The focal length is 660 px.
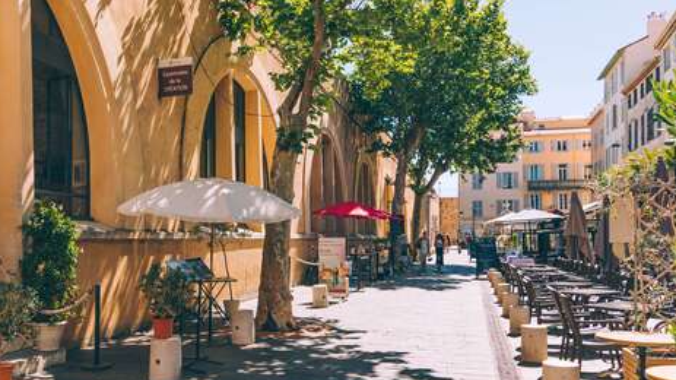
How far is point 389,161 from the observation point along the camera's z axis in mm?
44169

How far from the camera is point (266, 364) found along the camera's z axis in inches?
332

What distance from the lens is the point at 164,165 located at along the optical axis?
12.2 meters

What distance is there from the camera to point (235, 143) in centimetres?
1764

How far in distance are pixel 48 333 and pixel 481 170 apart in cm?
2822

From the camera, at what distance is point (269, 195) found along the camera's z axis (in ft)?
31.1

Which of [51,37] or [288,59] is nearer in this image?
[51,37]

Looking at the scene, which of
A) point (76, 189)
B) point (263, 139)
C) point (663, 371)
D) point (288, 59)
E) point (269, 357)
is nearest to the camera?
point (663, 371)

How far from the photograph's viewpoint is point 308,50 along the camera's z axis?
13574mm

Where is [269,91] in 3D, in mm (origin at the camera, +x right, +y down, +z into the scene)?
(-1968, -2811, 18759)

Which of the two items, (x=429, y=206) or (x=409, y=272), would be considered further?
(x=429, y=206)

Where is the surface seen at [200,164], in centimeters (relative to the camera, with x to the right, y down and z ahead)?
(-320, -60, 1517)

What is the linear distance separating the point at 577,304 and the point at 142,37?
8.65 meters

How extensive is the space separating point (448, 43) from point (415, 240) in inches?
841

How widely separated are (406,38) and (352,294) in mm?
7622

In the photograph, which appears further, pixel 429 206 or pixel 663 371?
pixel 429 206

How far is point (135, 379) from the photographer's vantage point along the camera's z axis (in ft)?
24.3

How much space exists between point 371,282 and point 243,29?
39.1ft

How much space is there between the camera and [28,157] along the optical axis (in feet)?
27.6

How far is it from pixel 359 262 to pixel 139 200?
12.9 meters

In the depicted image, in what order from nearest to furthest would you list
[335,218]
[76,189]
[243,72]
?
[76,189], [243,72], [335,218]

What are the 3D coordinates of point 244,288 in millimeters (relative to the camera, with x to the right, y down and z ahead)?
(-2371, 2496, 16437)

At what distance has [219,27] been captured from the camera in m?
14.9
